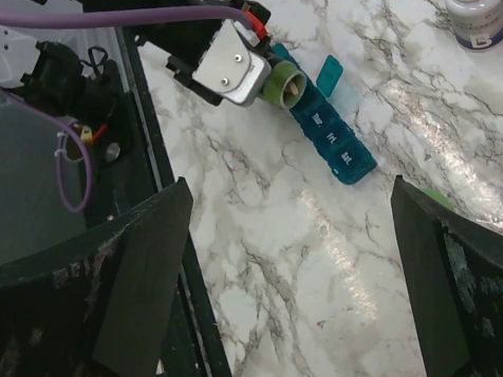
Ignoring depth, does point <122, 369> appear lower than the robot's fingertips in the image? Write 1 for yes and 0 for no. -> 1
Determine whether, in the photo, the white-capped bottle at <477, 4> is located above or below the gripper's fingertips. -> above
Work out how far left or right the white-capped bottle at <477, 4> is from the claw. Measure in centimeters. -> 14.9 right
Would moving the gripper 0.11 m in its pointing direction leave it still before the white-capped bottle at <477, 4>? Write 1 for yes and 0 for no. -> 1
